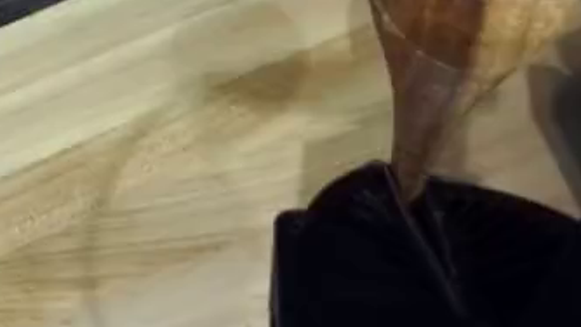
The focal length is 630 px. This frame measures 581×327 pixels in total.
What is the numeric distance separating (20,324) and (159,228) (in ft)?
0.337

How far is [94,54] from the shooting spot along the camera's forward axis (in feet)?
1.292

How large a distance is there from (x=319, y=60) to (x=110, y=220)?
0.161 metres

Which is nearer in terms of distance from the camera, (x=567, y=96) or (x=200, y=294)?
(x=567, y=96)

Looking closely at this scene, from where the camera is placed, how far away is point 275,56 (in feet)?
1.277

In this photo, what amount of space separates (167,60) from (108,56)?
38mm

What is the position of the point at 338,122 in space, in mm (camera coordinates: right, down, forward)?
(29, -25, 384)

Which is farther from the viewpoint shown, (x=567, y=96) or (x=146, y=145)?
(x=146, y=145)

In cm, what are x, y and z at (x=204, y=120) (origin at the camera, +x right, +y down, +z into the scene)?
(-5.3, -2.6, 38.7)

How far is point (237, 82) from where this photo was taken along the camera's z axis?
0.389 meters

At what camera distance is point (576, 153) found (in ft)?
1.087

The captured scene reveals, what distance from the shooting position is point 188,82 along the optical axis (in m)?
0.390

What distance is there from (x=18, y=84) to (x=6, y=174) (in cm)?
5.8

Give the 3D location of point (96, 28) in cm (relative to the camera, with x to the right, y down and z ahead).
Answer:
(-12.3, -8.6, 39.5)

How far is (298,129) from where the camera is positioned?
1.261 feet

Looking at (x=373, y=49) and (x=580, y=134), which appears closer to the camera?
(x=580, y=134)

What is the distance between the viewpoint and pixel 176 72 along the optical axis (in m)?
0.391

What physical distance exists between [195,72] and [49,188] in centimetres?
11.6

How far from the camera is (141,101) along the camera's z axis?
39.0 cm

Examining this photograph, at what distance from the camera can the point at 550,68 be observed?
15.04 inches

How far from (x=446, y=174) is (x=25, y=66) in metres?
0.270
